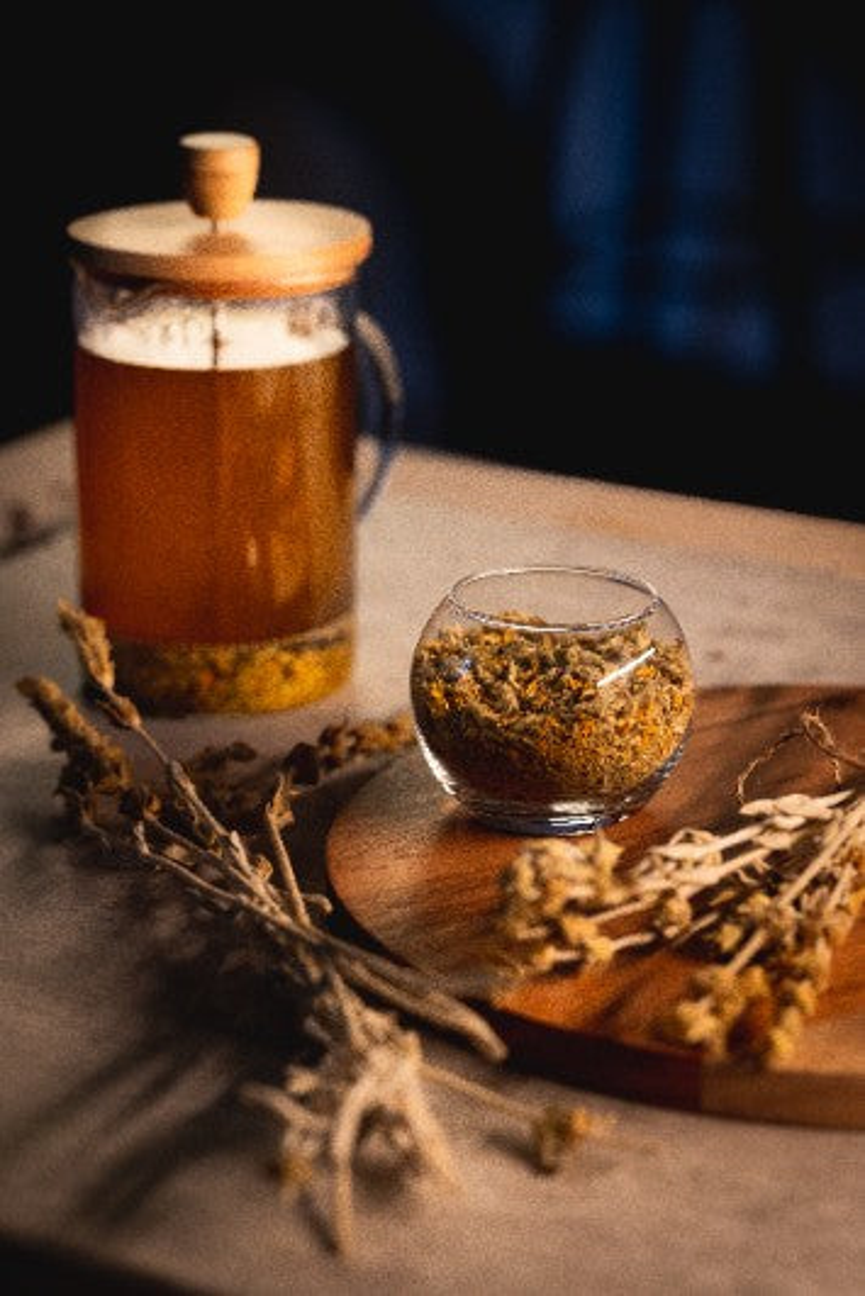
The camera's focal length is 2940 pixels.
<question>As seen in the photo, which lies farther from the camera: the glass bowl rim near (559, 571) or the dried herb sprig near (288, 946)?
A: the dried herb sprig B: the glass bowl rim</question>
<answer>B</answer>
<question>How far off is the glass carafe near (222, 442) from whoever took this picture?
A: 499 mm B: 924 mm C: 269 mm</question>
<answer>B</answer>
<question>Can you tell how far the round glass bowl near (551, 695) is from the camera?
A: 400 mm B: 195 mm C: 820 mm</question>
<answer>C</answer>
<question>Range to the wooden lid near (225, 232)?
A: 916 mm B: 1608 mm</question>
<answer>A</answer>
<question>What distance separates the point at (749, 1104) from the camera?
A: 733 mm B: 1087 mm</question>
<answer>A</answer>
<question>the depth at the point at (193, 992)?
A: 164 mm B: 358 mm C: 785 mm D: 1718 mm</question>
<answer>C</answer>
